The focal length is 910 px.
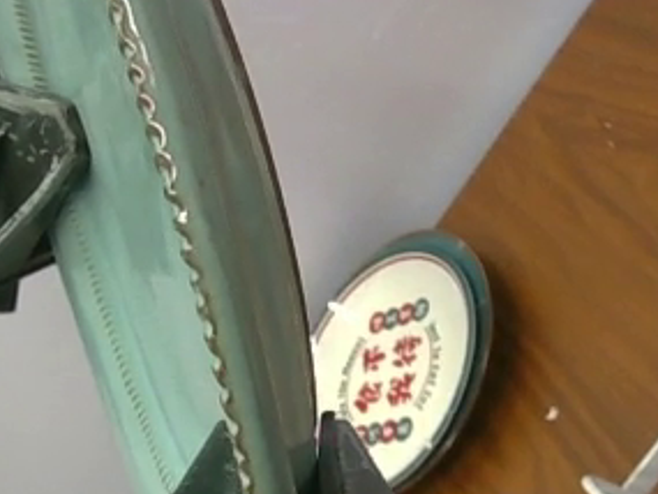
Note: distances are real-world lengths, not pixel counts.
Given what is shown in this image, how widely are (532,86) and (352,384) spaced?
0.899ft

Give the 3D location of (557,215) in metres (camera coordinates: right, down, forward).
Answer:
(0.157, -0.021, 0.635)

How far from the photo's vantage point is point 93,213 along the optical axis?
238 mm

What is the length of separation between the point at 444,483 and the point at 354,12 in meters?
0.348

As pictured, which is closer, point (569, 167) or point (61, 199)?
point (61, 199)

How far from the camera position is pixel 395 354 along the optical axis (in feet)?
2.282

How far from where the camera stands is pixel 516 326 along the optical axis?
0.625 meters

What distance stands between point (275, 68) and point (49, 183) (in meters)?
0.462

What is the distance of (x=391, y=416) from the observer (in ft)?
2.187

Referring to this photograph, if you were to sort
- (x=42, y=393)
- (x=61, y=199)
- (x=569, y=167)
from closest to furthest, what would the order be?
(x=61, y=199) → (x=569, y=167) → (x=42, y=393)

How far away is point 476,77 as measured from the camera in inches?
29.09

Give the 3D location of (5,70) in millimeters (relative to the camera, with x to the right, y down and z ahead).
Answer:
(-93, -50, 262)

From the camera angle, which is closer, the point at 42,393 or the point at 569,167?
the point at 569,167

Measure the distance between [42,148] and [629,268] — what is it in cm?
41.8

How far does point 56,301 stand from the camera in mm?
718

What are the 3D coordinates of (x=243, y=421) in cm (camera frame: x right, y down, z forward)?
(-0.9, 1.9, 9.6)

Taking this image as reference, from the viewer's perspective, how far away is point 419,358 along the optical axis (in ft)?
2.194

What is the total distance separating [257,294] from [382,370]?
0.611 metres

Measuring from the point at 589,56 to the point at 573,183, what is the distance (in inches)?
4.14

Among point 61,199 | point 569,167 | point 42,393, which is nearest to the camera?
point 61,199

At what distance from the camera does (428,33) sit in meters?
0.711

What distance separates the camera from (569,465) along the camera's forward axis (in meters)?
0.539
